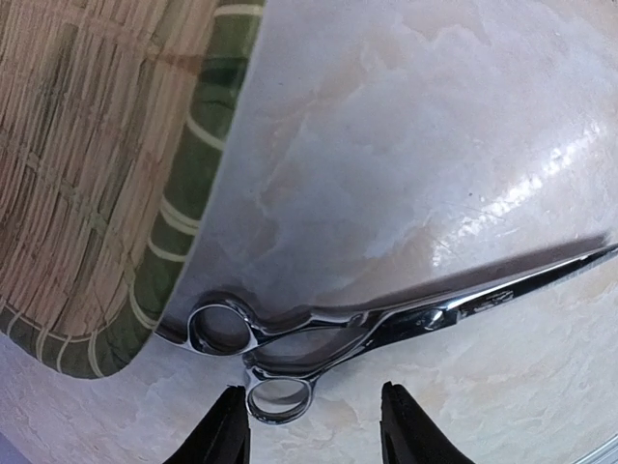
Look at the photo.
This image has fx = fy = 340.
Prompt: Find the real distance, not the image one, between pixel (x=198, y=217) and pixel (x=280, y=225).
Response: The straight-line distance between pixel (x=198, y=217) and pixel (x=280, y=225) is 39 mm.

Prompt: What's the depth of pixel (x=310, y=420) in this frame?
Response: The range from the camera to pixel (x=310, y=420) is 125 mm.

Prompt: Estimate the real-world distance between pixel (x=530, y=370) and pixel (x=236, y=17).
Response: The straight-line distance between pixel (x=530, y=370) and pixel (x=236, y=17) is 146 mm.

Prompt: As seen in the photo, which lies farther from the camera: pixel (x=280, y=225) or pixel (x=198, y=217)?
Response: Ranking pixel (x=280, y=225) and pixel (x=198, y=217) by depth, the farther comes out as pixel (x=280, y=225).

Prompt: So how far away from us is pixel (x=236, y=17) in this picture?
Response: The distance between the lens and pixel (x=236, y=17) is 49 mm.

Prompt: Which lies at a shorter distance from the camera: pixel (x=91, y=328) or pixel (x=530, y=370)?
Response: Looking at pixel (x=91, y=328) and pixel (x=530, y=370), what sits nearer the lens is pixel (x=91, y=328).

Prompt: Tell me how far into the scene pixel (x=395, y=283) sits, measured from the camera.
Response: In this image, the depth of pixel (x=395, y=283) is roughly 101 mm.

